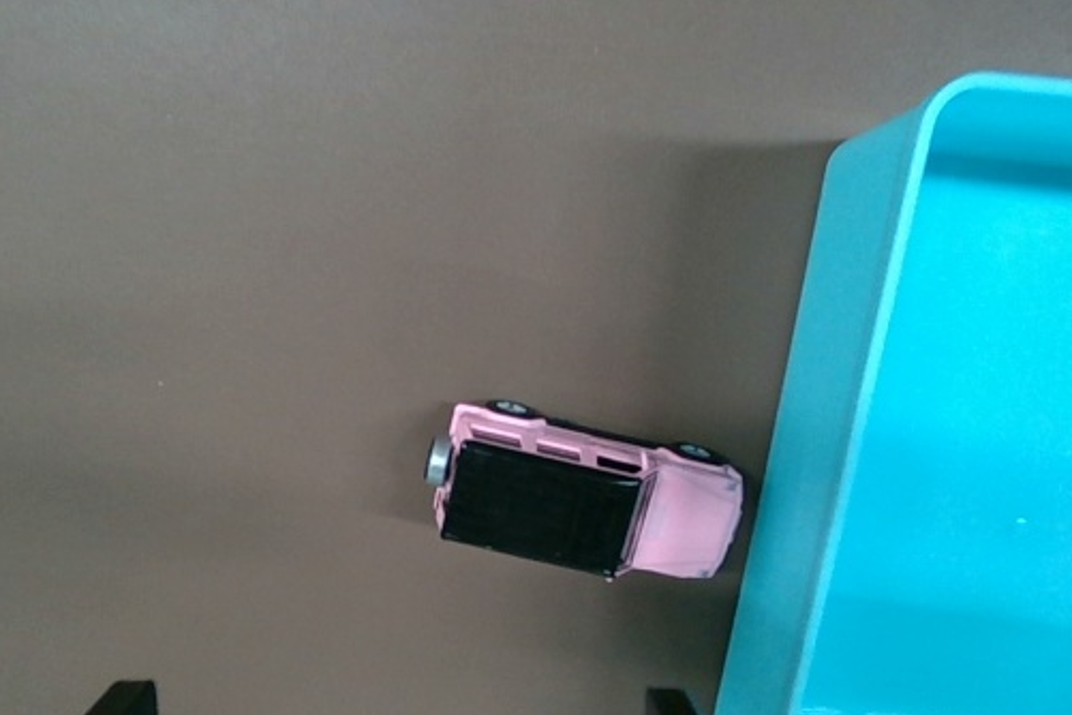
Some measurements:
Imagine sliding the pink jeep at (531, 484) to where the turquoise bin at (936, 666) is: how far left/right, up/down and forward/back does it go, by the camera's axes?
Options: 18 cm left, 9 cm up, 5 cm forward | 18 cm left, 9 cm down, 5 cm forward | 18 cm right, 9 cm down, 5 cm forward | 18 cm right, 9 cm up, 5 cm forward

18 cm right, 9 cm down, 5 cm forward

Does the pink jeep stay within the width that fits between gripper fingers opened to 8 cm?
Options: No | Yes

Yes

